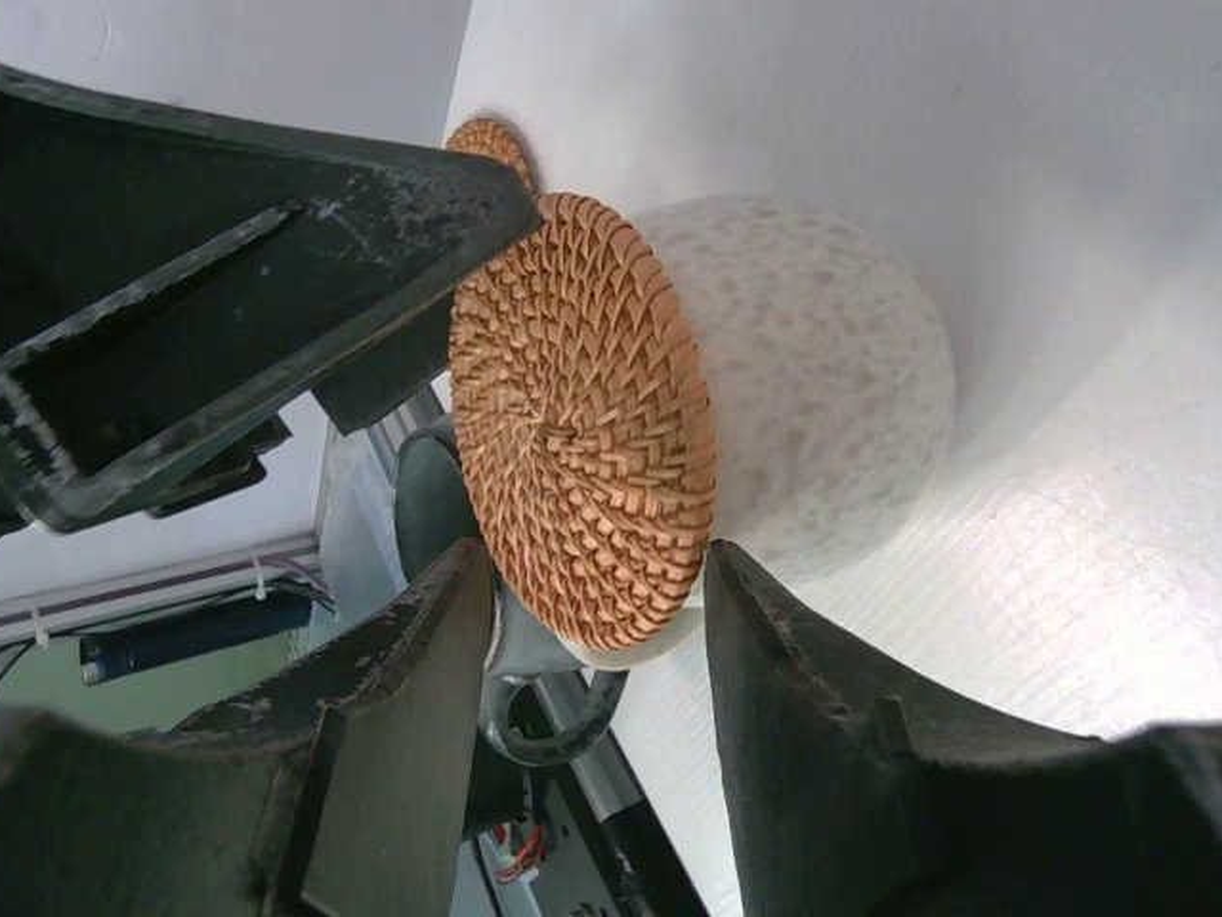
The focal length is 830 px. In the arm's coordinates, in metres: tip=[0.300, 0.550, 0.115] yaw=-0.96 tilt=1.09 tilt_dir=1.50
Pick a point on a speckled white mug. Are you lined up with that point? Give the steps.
Speckled white mug: pixel (827, 358)
Going straight down, the gripper lands at: (640, 540)
Gap right in the image ≈ 0.009 m
Gap up in the image ≈ 0.033 m
Image right, in the arm's axes = (cos(yaw), sin(yaw)) = (cos(-0.96), sin(-0.96)) = (0.574, -0.819)
Image up, in the arm's axes = (-sin(yaw), cos(yaw)) = (0.819, 0.574)
Move = gap right * image right + gap up * image up = 0.009 * (0.574, -0.819) + 0.033 * (0.819, 0.574) = (0.032, 0.012) m
Goal = tip + move = (0.300, 0.550) + (0.032, 0.012) = (0.332, 0.562) m
Length of the move = sqrt(0.032^2 + 0.012^2) = 0.034 m
Lined up (within 0.02 m)? 0.034 >= 0.02, so no
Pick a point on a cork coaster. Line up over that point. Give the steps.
Cork coaster: pixel (573, 358)
Going straight down, the gripper lands at: (640, 540)
Gap right in the image ≈ -0.023 m
Gap up in the image ≈ 0.032 m
Image right, in the arm's axes = (cos(yaw), sin(yaw)) = (cos(-0.96), sin(-0.96)) = (0.574, -0.819)
Image up, in the arm's axes = (-sin(yaw), cos(yaw)) = (0.819, 0.574)
Move = gap right * image right + gap up * image up = -0.023 * (0.574, -0.819) + 0.032 * (0.819, 0.574) = (0.013, 0.037) m
Goal = tip + move = (0.300, 0.550) + (0.013, 0.037) = (0.313, 0.587) m
Length of the move = sqrt(0.013^2 + 0.037^2) = 0.039 m
Lined up to begin with (within 0.02 m)? 0.039 >= 0.02, so no
